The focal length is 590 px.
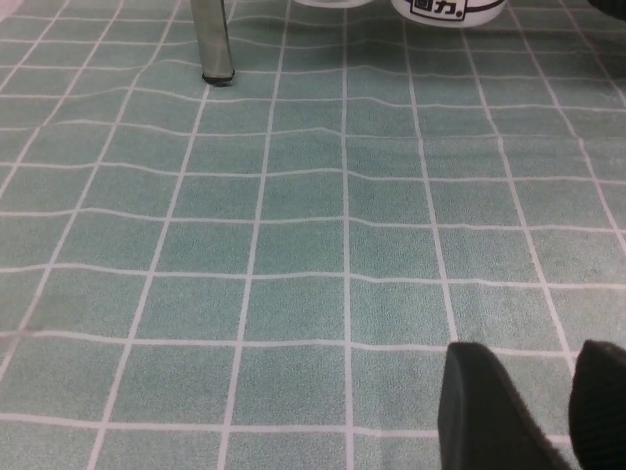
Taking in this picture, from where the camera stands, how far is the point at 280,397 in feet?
0.810

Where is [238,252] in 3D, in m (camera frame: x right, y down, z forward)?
(-0.039, 0.009, 0.312)

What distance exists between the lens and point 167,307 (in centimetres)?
28.4

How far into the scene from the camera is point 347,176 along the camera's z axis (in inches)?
14.17

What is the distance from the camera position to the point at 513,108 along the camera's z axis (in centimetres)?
41.7

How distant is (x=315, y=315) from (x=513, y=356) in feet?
0.297

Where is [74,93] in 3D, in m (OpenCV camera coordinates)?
(-0.176, -0.105, 0.437)

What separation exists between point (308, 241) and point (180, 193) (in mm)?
87

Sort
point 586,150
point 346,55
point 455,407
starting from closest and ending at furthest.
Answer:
point 455,407
point 586,150
point 346,55

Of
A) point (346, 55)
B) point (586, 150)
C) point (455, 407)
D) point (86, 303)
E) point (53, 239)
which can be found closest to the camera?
point (455, 407)

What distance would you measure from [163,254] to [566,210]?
224mm

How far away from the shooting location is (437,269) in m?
0.301

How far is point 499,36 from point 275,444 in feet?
1.341

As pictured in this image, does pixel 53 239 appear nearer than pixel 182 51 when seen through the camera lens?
Yes

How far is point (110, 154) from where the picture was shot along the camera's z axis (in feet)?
1.240

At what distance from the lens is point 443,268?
302mm

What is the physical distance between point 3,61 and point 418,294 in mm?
393

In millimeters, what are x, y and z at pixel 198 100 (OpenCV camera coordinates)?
(-83, -98, 427)

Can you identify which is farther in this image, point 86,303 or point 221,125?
point 221,125

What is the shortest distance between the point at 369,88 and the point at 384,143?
72 mm

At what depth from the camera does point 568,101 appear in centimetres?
42.2

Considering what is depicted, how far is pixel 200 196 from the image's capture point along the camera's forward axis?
346mm

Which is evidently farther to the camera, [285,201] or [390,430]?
[285,201]
